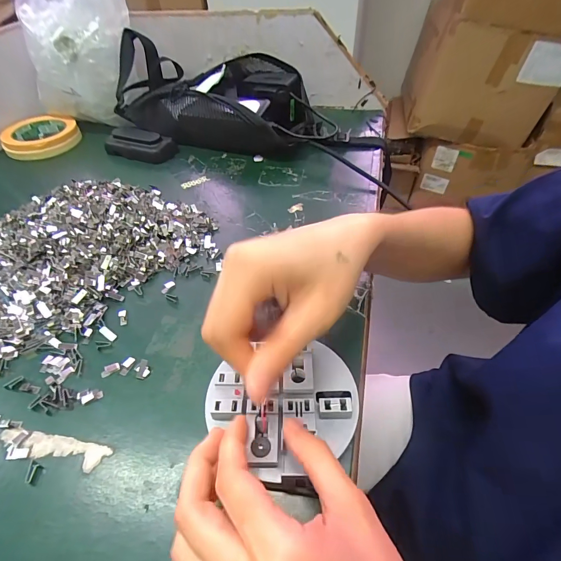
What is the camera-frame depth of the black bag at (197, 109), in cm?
52.6
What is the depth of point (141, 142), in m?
0.492
